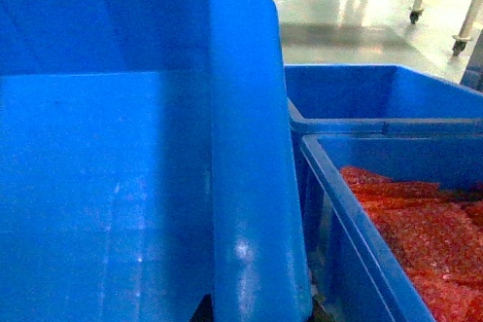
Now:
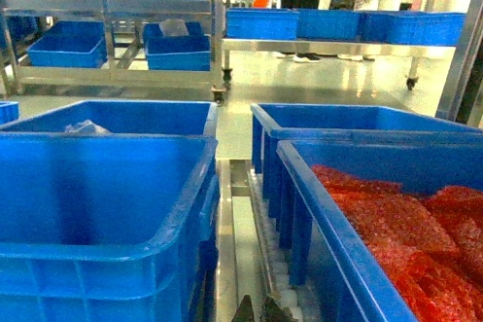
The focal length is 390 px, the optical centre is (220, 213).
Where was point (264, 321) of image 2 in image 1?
on the gripper
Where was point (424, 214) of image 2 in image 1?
[471, 230]
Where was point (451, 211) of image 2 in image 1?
out of view
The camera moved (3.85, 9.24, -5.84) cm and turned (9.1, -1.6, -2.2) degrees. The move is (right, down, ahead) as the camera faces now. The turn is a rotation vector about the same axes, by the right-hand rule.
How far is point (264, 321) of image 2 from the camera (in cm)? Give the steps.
In image 1: it moves with the camera, so can't triangulate
Depth ~ 8.6 cm
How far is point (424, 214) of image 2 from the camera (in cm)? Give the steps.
In image 1: (471, 230)
Lens distortion: small
Corrected for the turn = (471, 230) rotated by (-9.1, 1.6, 2.2) degrees = (490, 304)
Shift in y = 304 - 214 = 90 px
Pixels from centre = 304 - 213 = 91 px
Depth = (focal length * move down - pixels from centre * move ahead) / shift = (390 * 9.24 - 91 * (-5.84)) / 90 = (3603.6 - (-531.44)) / 90 = 4135.04 / 90 = 45.9 cm
